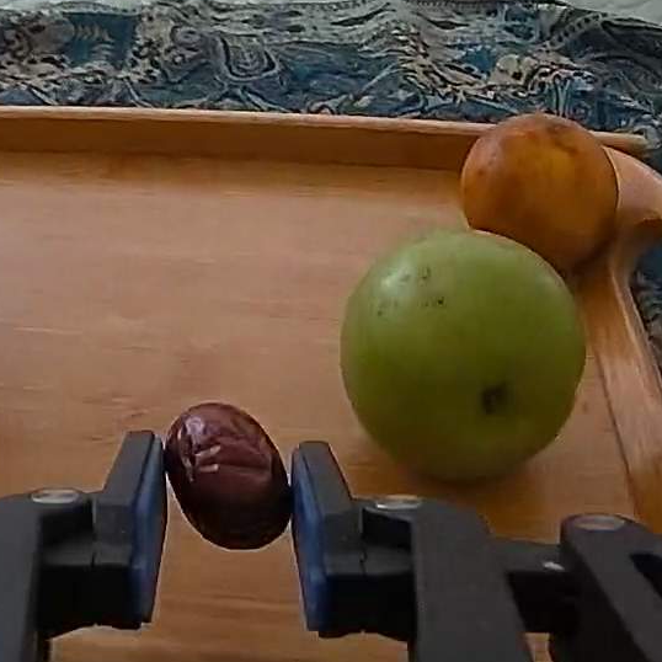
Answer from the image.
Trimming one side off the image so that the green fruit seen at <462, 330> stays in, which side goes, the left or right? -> left
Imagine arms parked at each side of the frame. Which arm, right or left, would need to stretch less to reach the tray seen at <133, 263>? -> left
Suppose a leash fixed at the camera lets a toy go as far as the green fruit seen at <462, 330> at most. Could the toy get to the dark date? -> yes
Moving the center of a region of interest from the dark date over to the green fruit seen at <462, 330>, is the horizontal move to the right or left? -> right
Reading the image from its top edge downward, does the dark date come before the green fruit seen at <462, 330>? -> no
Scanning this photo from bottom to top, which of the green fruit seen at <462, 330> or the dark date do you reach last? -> the green fruit
